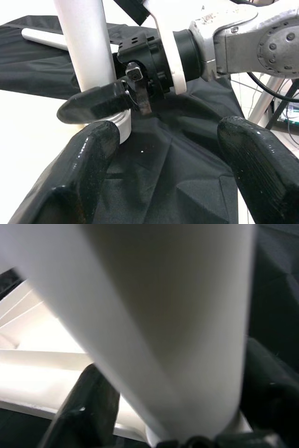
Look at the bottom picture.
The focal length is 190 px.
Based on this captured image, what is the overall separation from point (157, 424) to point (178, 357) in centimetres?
2.7

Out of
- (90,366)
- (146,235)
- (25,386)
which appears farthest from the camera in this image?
(25,386)

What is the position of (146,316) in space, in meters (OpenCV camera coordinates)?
(-0.001, -0.005, 0.051)

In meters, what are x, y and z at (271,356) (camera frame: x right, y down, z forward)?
(0.043, 0.008, 0.066)

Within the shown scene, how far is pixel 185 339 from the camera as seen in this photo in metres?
0.055

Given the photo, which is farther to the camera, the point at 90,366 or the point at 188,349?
the point at 90,366

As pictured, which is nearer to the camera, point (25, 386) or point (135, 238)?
point (135, 238)

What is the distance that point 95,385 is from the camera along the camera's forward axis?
0.222ft

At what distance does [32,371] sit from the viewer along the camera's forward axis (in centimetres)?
22.8

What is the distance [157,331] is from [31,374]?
0.752 feet

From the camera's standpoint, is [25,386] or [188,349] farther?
[25,386]

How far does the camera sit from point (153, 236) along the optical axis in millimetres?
43

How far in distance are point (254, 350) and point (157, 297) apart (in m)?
0.044

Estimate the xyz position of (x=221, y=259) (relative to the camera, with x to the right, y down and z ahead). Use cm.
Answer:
(2.0, -2.1, 5.2)

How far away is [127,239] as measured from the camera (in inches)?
1.71

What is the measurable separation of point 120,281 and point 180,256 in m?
0.016

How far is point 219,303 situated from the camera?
0.056 metres

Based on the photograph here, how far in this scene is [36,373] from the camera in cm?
22.5

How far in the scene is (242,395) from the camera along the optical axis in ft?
0.209

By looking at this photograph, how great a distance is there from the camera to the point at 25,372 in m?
0.229

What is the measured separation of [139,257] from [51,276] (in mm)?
27

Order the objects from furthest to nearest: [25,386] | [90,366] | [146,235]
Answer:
[25,386] > [90,366] > [146,235]
